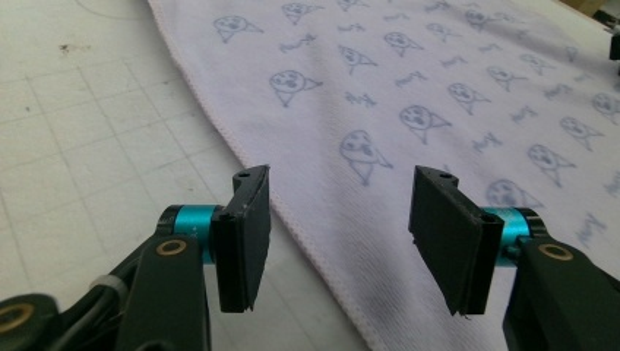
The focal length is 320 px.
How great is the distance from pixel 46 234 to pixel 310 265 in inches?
3.47

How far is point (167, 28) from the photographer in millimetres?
173

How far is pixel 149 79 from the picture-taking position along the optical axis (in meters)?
0.154

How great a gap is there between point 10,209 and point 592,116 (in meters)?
0.336

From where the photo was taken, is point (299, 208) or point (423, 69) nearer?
point (299, 208)

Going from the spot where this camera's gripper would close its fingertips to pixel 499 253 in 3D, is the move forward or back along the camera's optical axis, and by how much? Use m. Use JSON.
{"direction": "back", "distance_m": 0.039}

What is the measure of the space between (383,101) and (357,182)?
0.066 metres

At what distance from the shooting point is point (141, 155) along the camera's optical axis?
12.7cm

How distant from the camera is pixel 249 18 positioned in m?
0.200

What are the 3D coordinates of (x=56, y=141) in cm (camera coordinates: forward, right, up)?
(12.3, -9.9, 1.3)

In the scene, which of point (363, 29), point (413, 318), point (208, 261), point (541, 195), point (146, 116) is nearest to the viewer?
point (208, 261)

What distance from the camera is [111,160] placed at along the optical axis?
0.123 meters

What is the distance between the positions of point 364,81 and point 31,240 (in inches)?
6.62

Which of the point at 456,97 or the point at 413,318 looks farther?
the point at 456,97

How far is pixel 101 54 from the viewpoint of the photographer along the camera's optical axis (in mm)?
157

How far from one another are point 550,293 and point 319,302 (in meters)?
0.070

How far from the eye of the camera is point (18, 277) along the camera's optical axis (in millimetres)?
93

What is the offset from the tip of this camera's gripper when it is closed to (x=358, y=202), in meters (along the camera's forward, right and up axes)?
(0.023, 0.011, -0.004)

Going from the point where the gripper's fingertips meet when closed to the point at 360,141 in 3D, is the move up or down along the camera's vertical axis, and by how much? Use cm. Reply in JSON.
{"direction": "up", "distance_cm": 2.4}

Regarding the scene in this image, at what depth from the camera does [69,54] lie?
0.498 feet

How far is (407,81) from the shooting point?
7.85 inches

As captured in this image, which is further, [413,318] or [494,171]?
[494,171]

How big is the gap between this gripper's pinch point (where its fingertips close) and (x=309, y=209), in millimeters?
21

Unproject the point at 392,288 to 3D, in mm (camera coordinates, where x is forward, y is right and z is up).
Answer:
(118, 31, -42)

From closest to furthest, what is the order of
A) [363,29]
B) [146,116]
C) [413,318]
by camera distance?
[413,318] → [146,116] → [363,29]

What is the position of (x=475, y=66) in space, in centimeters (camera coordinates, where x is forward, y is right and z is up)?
(23.3, 12.2, 8.0)

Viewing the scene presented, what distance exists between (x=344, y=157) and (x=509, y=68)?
0.189 metres
